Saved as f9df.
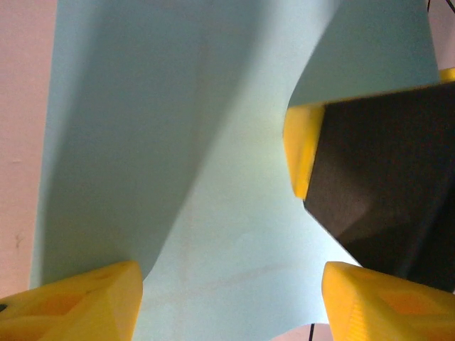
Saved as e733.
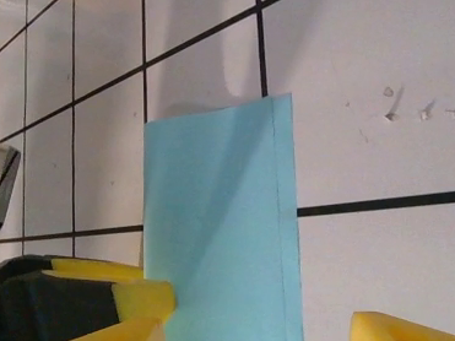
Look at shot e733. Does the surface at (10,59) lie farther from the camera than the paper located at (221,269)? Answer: Yes
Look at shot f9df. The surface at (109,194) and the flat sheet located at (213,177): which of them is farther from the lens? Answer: The flat sheet located at (213,177)
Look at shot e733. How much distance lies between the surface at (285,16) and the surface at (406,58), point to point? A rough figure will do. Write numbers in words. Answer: Three inches
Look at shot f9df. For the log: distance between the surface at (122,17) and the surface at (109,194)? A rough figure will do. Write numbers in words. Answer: Two inches
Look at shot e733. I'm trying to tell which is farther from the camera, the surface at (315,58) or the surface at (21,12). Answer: The surface at (21,12)
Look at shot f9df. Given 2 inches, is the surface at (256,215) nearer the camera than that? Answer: No
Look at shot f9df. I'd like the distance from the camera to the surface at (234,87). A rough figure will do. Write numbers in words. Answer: Four inches
